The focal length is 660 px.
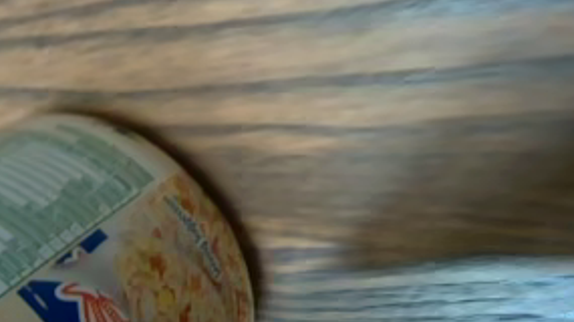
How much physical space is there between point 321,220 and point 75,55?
0.170 ft

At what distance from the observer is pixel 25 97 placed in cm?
12.3

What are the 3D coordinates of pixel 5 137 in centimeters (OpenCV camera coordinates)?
(-4.8, -0.4, 10.8)

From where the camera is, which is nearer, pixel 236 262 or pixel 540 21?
pixel 540 21

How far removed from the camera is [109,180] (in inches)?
3.97

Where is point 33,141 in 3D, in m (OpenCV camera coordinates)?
(-0.042, -0.003, 0.104)

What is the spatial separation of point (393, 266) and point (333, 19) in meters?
0.04

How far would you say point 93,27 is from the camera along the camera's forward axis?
11.0cm

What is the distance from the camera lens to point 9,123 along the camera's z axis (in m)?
0.13

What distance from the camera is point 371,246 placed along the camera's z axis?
105 millimetres

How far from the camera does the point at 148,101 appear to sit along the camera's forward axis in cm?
11.1

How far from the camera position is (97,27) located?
0.359ft

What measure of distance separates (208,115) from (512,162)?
0.05m

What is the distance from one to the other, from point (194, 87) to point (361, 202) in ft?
0.11

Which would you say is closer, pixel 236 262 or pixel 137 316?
pixel 137 316

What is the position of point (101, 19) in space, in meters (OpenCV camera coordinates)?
(-0.031, -0.024, 0.108)

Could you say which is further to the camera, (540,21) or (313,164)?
(313,164)

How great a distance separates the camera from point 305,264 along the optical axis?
11.1 centimetres

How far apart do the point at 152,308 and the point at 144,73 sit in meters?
0.04

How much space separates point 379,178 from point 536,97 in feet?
0.08

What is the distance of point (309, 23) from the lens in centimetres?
9.4
